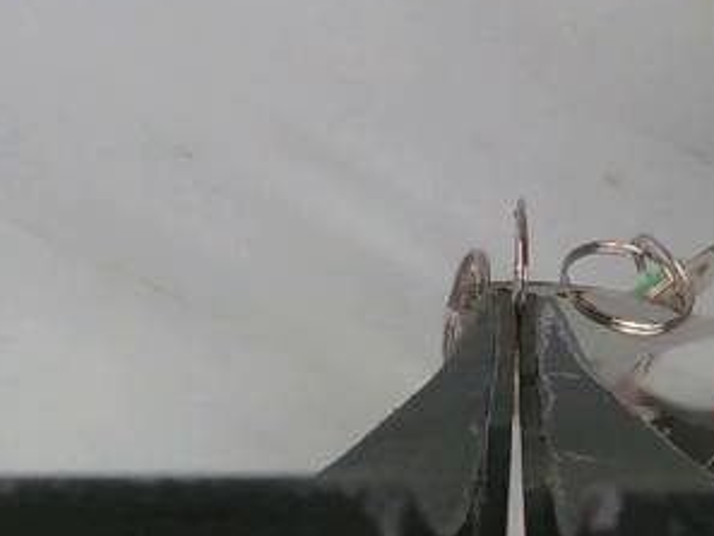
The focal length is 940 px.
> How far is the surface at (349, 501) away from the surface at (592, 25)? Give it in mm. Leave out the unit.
367
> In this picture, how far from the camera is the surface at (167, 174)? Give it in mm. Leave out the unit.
409
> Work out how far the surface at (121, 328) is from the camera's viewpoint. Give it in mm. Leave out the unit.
396
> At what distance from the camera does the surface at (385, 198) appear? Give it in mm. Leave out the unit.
378
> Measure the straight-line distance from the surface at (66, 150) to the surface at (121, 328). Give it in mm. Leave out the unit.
86
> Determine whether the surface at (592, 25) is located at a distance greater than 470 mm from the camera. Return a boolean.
false
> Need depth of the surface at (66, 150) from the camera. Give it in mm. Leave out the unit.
426
